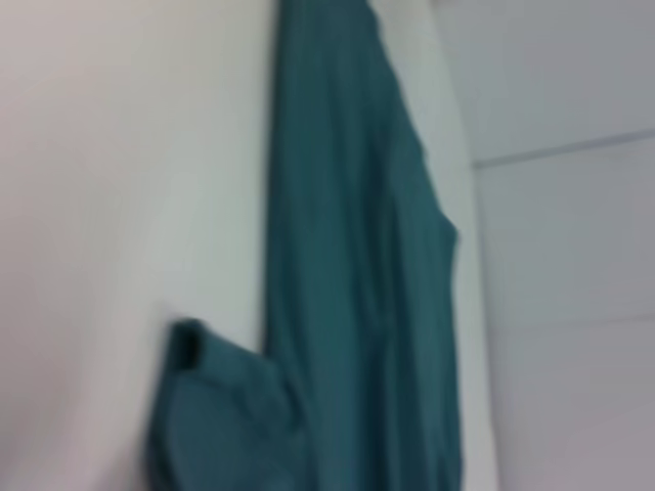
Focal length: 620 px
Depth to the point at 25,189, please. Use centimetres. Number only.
17.2

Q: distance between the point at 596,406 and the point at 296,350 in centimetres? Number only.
84.3

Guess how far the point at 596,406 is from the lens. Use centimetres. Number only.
98.9

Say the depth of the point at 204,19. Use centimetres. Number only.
28.7

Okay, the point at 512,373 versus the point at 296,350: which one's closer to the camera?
point at 296,350

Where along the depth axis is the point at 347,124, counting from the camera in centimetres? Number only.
47.4

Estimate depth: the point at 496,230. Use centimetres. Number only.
123.3

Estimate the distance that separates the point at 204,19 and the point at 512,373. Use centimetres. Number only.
92.3

